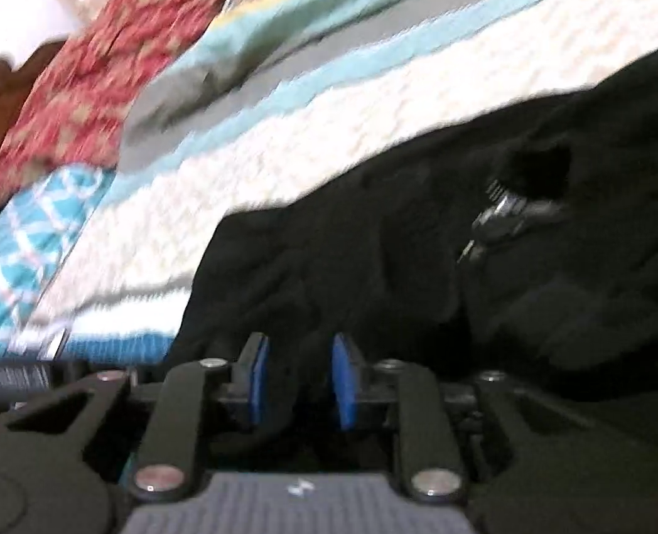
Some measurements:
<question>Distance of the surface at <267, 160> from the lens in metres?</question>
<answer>0.500 metres</answer>
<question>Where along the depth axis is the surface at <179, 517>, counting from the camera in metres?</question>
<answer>0.050 metres</answer>
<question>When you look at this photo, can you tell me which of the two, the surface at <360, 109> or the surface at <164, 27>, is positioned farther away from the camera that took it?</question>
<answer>the surface at <164, 27></answer>
